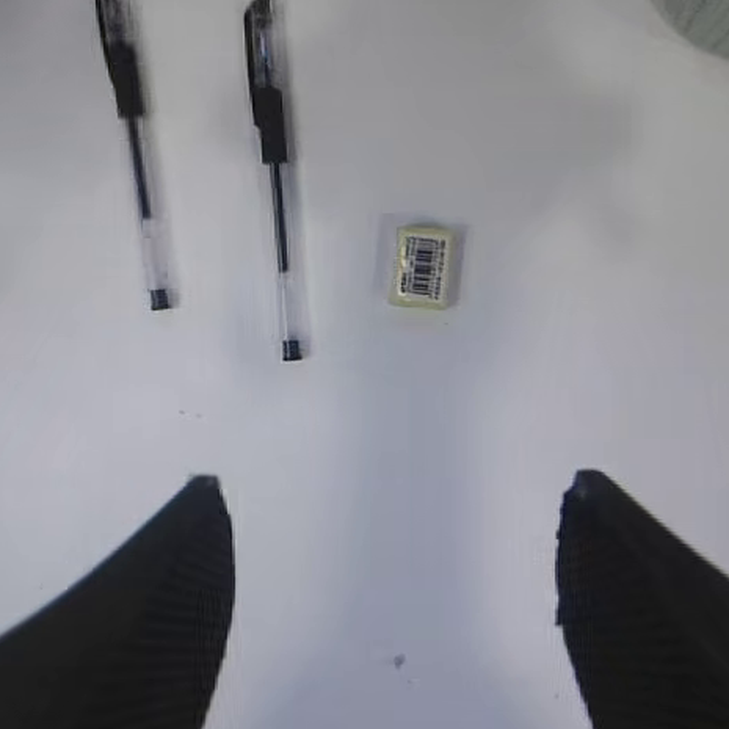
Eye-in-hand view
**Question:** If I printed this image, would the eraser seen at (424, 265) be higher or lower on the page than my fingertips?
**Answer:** higher

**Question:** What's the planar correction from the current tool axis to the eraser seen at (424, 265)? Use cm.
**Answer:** 1.7 centimetres to the right / 2.8 centimetres down

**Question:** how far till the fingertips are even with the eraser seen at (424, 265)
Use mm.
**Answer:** 188 millimetres

